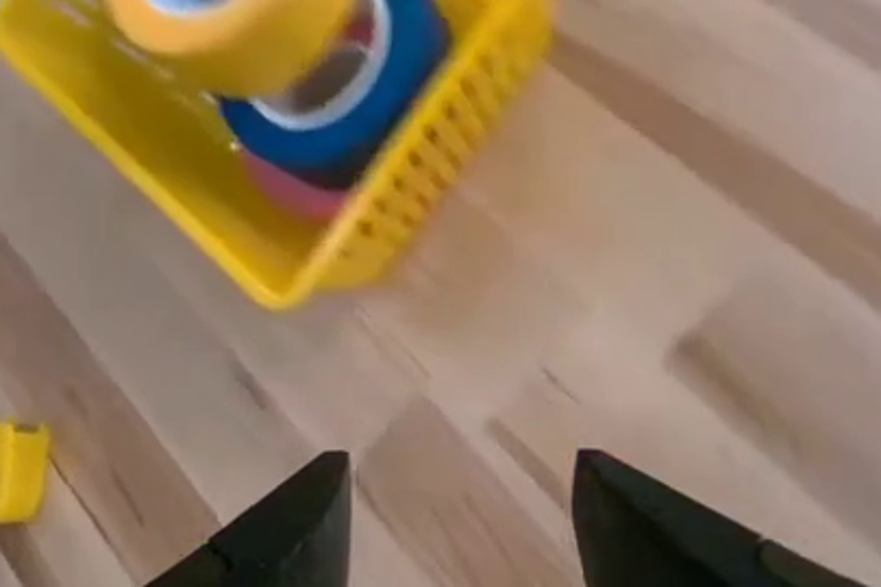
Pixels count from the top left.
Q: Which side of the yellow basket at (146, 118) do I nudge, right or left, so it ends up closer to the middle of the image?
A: left
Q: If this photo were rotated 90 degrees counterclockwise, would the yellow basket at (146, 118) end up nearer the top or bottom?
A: bottom
